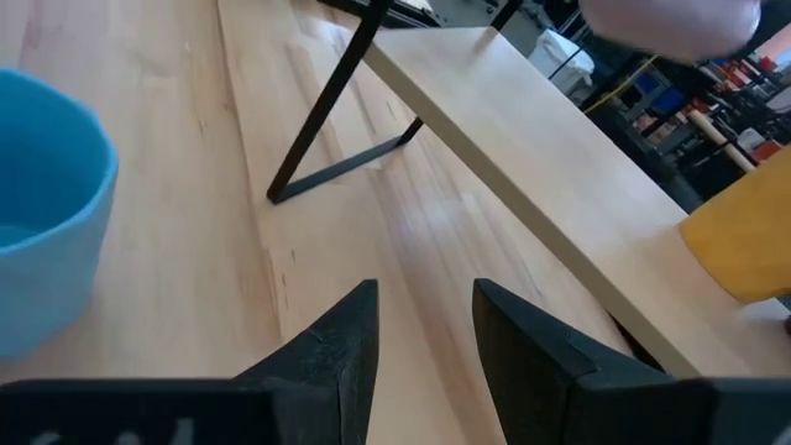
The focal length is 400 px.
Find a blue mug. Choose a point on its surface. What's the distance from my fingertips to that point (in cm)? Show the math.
Where the fingertips would meet: pixel (431, 293), depth ≈ 10.9 cm
Blue mug: pixel (58, 160), depth ≈ 17.4 cm
Ahead = object depth − fingertip depth = 17.4 − 10.9 = 6.5 cm
Right of the fingertips ≈ -15.7 cm
Down from the fingertips ≈ -4.7 cm
Straight-line distance = √(ahead² + right² + down²) = √(6.5² + (-15.7)² + (-4.7)²) = 17.6 cm
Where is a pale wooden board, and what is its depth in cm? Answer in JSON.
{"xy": [572, 187], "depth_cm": 23.9}
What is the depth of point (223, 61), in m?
0.37
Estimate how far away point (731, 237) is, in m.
0.27
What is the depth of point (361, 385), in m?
0.08
